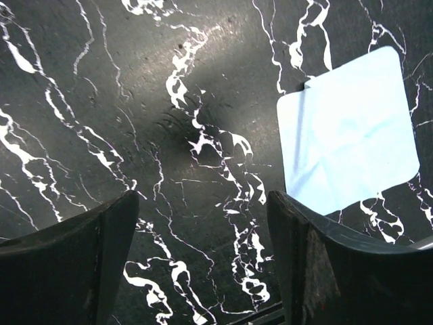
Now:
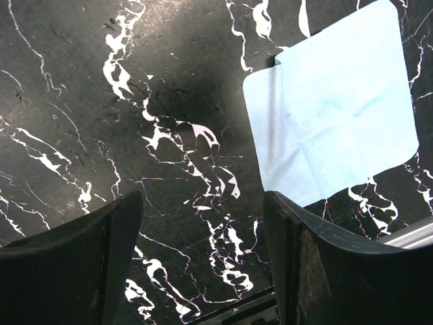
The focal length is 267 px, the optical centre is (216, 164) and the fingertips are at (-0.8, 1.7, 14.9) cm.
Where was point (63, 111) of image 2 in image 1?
[126, 114]
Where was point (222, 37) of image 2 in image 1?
[264, 65]
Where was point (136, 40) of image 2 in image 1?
[196, 62]
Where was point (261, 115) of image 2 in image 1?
[290, 130]
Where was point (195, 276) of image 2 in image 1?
[216, 282]
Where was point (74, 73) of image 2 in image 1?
[142, 84]
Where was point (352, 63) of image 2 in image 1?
[364, 93]
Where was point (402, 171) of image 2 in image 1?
[406, 189]
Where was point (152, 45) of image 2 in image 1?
[208, 66]
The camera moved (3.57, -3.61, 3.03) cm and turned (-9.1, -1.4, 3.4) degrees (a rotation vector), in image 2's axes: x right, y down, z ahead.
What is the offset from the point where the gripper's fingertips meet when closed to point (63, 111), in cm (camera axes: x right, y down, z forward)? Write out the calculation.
In image 1: (126, 114)
Lens distortion: small
Without the rotation = (126, 114) rotated by (9.1, 1.4, -3.4) degrees = (125, 75)
Shift in x = 125 − 63 = 62 px
Pixels from centre = 125 − 216 = -91 px
Depth = (focal length × move right − pixels from centre × move ahead) / shift = (267 × 3.57 − (-91) × 3.03) / 62 = (953.19 − (-275.73)) / 62 = 1228.92 / 62 = 19.8 cm
Right of the camera ≈ -11.5 cm
Down from the camera ≈ -4.0 cm
Offset = (right, down, depth) − fingertips = (-11.5, -4.0, 19.8) − (-0.8, 1.7, 14.9) = (-10.7, -5.7, 4.9) cm
Between the fingers? no
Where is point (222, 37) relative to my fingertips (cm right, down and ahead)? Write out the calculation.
In image 1: (264, 65)
Lens distortion: small
Without the rotation = (264, 65) rotated by (9.1, 1.4, -3.4) degrees = (267, 9)
Shift in x = 267 − 222 = 45 px
Pixels from centre = 267 − 216 = 51 px
Depth = (focal length × move right − pixels from centre × move ahead) / shift = (267 × 3.57 − 51 × 3.03) / 45 = (953.19 − 154.53) / 45 = 798.66 / 45 = 17.7 cm
Right of the camera = (x − centre x) × depth / focal length = (222 − 216) × 17.7 / 267 = 0.4 cm
Down from the camera = (y − centre y) × depth / focal length = (37 − 164) × 17.7 / 267 = -8.4 cm
Offset = (right, down, depth) − fingertips = (0.4, -8.4, 17.7) − (-0.8, 1.7, 14.9) = (1.2, -10.1, 2.8) cm
Between the fingers? no
